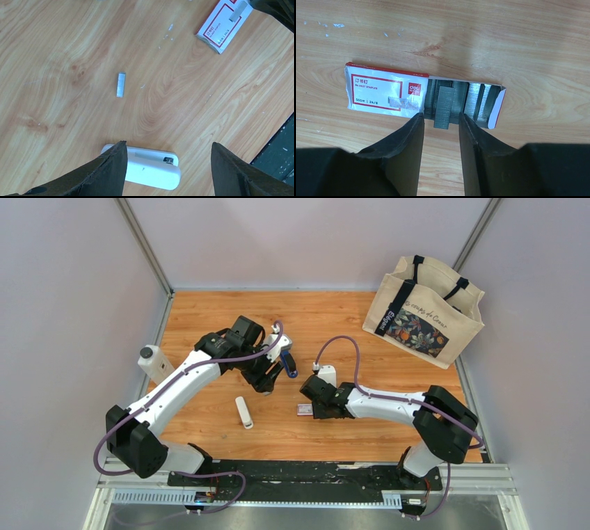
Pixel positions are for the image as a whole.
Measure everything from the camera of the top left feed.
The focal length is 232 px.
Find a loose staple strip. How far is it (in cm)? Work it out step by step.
Position in the image: (121, 85)
Edge pixels: (119, 97), (121, 72)
Size in pixels = √((121 - 119)² + (97 - 72)²) = 25 px
Physical size ≈ 3.0 cm
Depth = focal length × physical size / size in pixels = 232 × 3.0 / 25 = 27.8 cm
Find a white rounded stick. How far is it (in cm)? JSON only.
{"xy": [152, 171], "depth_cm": 28.0}
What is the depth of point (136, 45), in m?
0.28
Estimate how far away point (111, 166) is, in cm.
10.5
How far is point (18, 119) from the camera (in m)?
0.29
